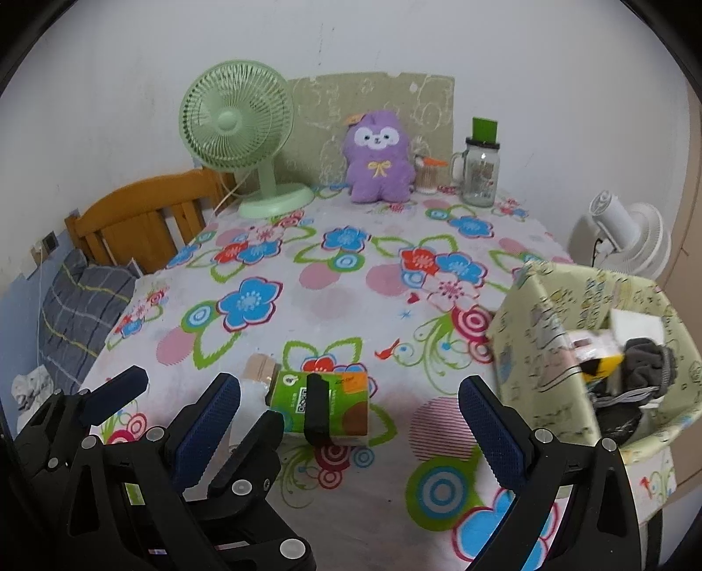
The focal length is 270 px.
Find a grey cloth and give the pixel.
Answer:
(647, 358)

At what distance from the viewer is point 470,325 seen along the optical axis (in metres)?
0.261

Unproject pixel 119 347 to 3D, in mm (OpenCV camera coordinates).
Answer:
(-312, 63, 265)

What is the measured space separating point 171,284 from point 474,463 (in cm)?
45.0

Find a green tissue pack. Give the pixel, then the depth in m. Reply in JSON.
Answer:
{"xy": [327, 406], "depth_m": 0.186}

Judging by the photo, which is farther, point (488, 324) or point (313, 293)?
point (313, 293)

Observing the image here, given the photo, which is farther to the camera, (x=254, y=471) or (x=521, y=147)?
(x=521, y=147)

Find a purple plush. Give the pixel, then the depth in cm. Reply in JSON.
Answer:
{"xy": [380, 158], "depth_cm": 47.5}

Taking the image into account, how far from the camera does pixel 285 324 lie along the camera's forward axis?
0.928ft

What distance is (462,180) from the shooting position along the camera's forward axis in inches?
19.14

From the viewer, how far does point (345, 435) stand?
0.168 m

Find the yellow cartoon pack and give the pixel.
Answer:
(599, 352)

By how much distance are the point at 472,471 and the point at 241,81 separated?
0.564m

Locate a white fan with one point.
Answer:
(628, 237)

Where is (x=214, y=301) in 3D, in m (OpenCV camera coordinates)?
(-0.175, 0.000, 0.322)

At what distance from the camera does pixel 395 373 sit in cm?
22.8

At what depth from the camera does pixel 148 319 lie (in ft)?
1.000

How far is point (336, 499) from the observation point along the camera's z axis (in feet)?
0.492

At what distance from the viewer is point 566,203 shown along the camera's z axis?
563mm

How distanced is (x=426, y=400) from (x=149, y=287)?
0.432 meters

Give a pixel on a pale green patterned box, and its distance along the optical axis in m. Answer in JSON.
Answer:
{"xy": [538, 352], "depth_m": 0.136}

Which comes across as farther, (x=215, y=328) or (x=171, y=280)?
(x=171, y=280)

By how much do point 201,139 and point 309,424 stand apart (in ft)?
1.589
